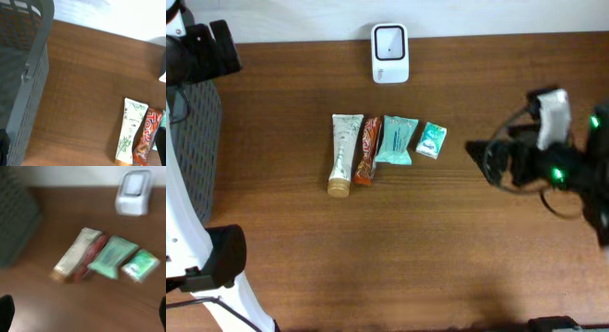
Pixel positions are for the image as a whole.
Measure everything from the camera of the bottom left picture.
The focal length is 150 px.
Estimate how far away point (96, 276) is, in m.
0.456
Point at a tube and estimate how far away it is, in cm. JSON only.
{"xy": [76, 253], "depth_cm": 50.2}
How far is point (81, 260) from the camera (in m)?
0.489
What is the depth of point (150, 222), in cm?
47.5
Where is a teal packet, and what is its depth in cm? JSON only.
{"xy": [113, 256], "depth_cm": 43.1}
